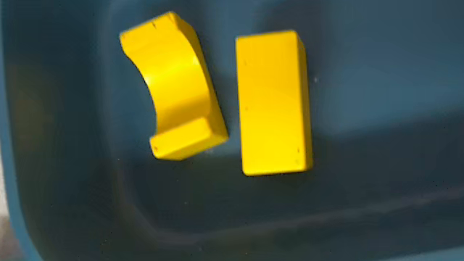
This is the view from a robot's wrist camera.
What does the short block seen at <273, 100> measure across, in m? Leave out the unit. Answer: 0.031
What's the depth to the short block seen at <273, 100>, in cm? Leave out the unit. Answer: 21.6
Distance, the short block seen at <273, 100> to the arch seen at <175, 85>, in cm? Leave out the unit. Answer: 5.2
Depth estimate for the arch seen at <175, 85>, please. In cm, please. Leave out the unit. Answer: 23.3
